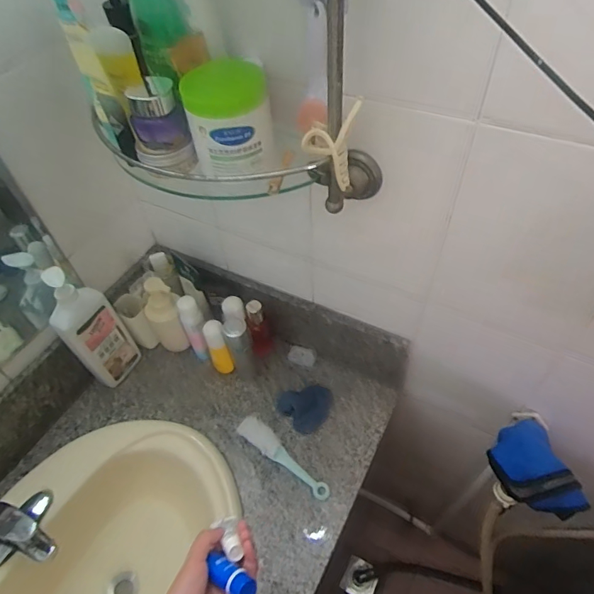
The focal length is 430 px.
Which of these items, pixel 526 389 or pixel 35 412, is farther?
pixel 35 412

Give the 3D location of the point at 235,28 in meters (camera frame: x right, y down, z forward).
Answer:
(-0.073, -0.317, 0.511)

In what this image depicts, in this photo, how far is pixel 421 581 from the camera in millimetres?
1318

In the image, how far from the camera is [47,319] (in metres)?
0.801

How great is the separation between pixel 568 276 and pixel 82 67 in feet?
2.055

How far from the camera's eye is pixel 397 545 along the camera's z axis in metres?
1.353

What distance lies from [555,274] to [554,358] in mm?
161

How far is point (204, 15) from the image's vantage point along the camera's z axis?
475mm

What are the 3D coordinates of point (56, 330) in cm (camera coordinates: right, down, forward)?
(-45.5, 6.4, 82.2)

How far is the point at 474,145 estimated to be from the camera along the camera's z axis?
0.470 metres

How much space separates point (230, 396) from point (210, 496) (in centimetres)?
19.7

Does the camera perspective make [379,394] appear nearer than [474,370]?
No

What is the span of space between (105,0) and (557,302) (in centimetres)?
66.6

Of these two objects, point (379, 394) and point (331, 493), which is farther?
point (379, 394)

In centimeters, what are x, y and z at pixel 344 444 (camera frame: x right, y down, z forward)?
(8.9, 27.6, 81.1)

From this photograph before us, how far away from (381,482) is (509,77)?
1.170 m

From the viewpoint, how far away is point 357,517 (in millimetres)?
1380

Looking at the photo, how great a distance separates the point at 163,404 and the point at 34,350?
262 mm

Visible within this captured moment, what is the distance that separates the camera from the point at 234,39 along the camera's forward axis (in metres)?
0.518

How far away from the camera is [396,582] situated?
133.3 centimetres

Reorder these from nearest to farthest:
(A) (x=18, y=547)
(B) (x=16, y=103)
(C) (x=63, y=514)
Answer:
(B) (x=16, y=103), (A) (x=18, y=547), (C) (x=63, y=514)

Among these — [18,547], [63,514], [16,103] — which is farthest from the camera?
[63,514]

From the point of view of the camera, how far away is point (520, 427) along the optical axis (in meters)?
0.676
